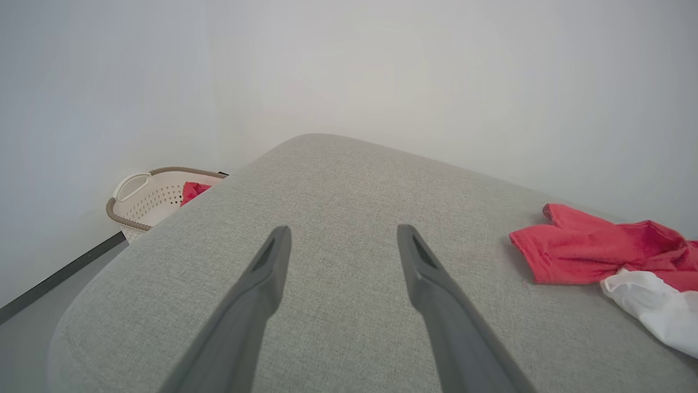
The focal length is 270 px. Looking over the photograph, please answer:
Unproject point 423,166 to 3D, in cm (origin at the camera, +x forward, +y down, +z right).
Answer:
(45.3, -3.8, 12.9)

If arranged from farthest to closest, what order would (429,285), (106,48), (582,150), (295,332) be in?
(582,150) > (106,48) > (295,332) > (429,285)

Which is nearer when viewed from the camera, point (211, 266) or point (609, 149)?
point (211, 266)

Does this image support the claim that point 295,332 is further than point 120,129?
No

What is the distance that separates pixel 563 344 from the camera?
0.711 feet

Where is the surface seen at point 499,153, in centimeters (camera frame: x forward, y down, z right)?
(64.4, -8.7, 36.9)

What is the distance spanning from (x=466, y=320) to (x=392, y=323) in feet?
0.56

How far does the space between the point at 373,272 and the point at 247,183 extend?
0.20 m

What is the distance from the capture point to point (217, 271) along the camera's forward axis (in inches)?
9.01

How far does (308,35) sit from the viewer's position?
0.63 m

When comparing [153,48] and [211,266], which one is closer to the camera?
[211,266]

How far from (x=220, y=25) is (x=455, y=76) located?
0.61m

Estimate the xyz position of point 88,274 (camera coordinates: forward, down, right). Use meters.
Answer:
(0.570, 0.189, -0.575)

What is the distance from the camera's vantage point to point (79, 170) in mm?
517

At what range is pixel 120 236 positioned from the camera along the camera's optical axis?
66.5cm

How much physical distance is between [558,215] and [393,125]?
43.3cm

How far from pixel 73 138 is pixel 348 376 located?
648 mm

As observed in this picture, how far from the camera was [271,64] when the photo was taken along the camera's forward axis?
70.0 centimetres

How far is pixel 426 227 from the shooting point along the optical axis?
0.31 metres

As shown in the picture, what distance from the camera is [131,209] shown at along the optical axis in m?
0.64

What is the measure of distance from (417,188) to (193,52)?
701 millimetres

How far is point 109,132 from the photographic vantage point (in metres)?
0.56

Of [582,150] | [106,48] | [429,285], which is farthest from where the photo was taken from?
[582,150]
